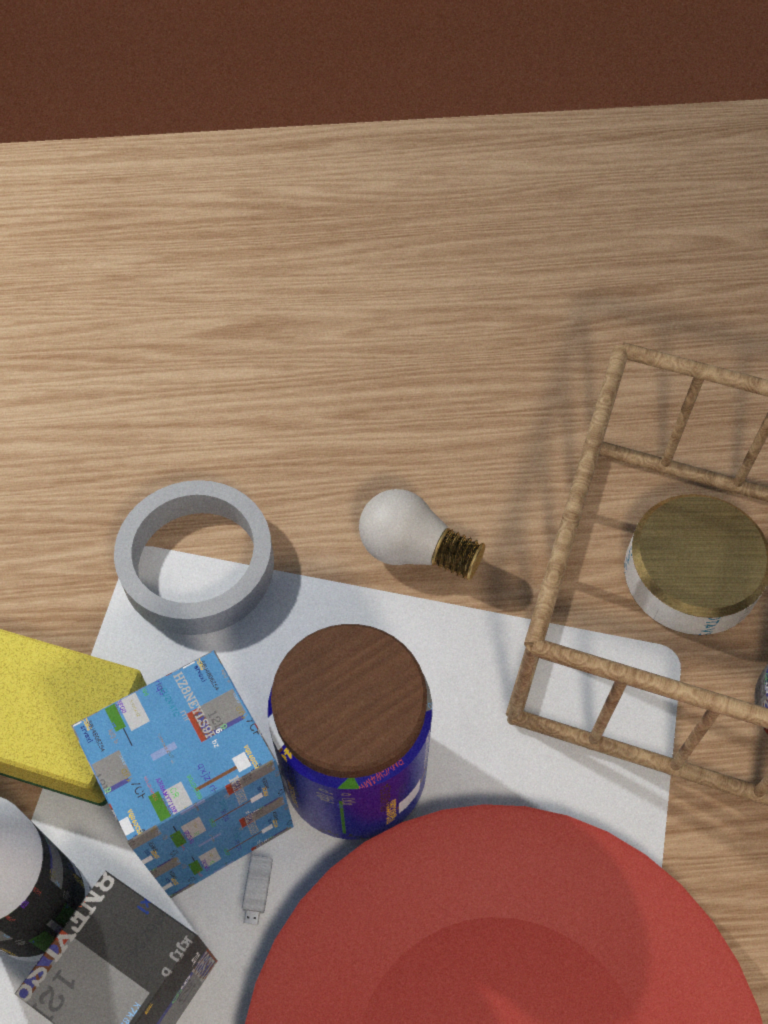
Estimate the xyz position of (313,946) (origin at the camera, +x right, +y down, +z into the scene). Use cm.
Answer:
(-3.7, 22.9, 62.0)

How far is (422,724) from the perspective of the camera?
0.577 m

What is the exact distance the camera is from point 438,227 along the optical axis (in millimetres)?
892

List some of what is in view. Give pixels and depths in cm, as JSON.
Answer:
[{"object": "jar", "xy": [351, 730], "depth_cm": 56.7}]

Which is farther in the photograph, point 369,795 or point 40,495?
point 40,495

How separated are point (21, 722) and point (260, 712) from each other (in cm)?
13.7

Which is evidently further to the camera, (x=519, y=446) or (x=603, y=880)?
(x=519, y=446)

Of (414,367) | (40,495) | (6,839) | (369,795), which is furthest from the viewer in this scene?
(414,367)

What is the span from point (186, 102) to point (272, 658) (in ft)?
5.379

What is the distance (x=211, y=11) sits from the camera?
2.228m

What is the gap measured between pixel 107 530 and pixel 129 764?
0.787 feet

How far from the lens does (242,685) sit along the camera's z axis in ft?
2.332

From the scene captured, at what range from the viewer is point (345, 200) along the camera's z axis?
2.972 feet

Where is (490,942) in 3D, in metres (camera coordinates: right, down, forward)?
(0.057, 0.232, 0.634)

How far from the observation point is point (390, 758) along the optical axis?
1.842 ft

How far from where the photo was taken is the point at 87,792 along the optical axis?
25.62 inches

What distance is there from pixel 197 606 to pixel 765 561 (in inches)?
13.59

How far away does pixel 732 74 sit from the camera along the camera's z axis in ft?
7.024
